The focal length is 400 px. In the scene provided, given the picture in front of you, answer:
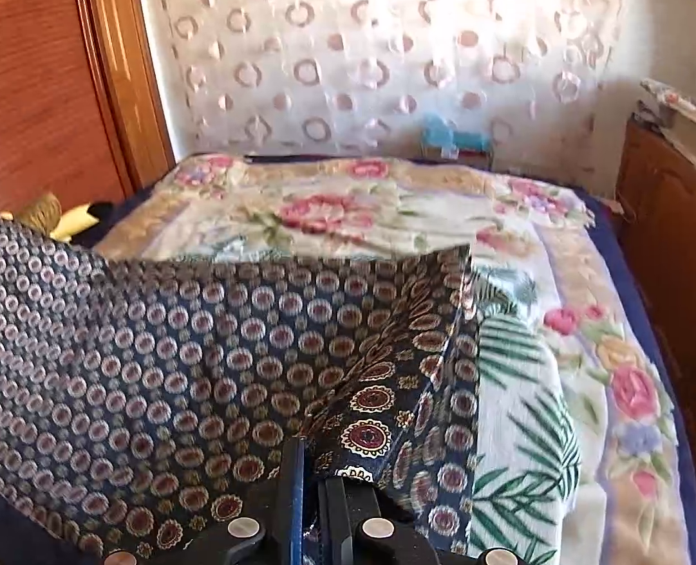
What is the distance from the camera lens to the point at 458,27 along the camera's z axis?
1587mm

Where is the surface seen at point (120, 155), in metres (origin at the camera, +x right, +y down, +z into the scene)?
(-0.794, -0.494, 1.241)

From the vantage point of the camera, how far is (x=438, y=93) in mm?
1806

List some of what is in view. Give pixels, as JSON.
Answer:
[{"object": "floral quilt", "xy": [601, 375]}]

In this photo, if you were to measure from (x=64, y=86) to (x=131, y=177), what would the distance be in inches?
18.54

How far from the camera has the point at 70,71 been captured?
0.92 m

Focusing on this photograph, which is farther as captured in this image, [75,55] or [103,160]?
[103,160]

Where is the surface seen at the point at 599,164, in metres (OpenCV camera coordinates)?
(1.282, -0.656, 1.714)

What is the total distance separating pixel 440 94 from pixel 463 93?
0.375 feet

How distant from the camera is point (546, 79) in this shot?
1.59 metres

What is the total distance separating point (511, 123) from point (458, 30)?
0.52 m

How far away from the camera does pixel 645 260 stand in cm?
135.1

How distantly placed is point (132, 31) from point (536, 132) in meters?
1.81

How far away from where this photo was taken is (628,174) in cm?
155.8

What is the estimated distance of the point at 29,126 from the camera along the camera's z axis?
2.721 ft

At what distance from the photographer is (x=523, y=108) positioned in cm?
171.2
